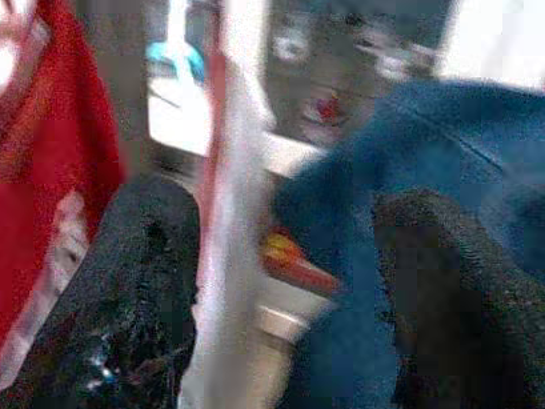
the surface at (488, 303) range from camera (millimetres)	69
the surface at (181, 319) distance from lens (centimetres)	8
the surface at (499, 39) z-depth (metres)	0.68
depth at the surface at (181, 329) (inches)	3
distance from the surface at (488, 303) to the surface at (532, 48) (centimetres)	69
